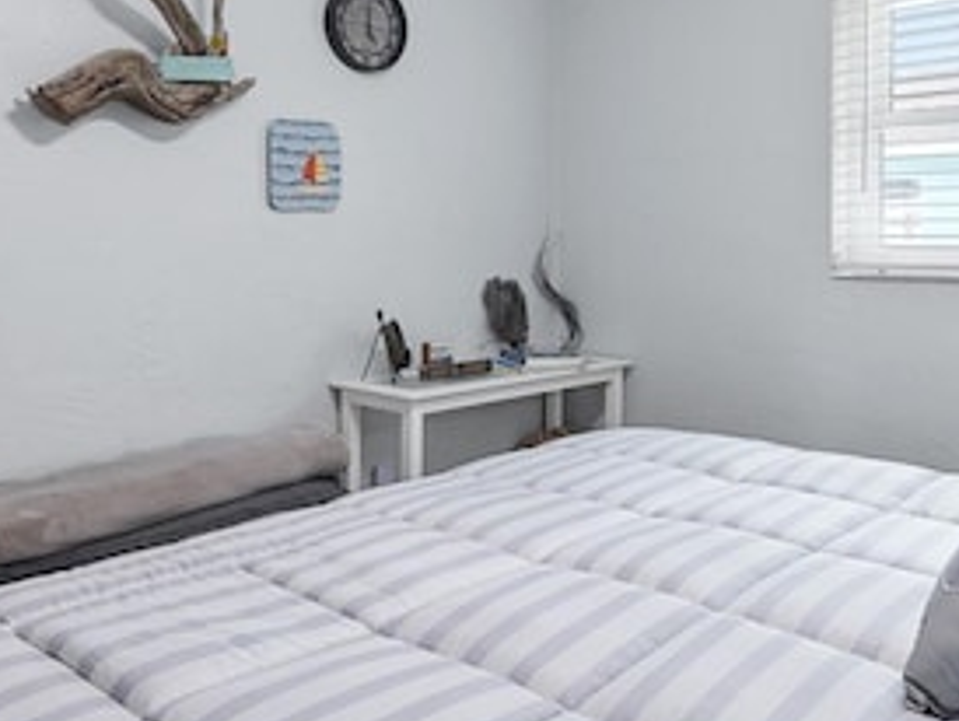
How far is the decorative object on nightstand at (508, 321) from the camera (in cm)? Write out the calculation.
Opposite edges: (502, 276), (509, 365)
Actual span: about 33.1 cm
Span in pixels = sqrt((509 - 502)^2 + (365 - 276)^2) = 89 px
Focal length: about 980 px
Distance = focal length * actual span / span in pixels = 980 * 33.1 / 89 = 364.5 cm
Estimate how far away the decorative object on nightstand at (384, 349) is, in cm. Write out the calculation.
Opposite edges: (384, 309), (384, 380)
Actual span: about 23.3 cm
Span in pixels = 380 - 309 = 71 px
Distance = focal length * actual span / span in pixels = 980 * 23.3 / 71 = 321.6 cm
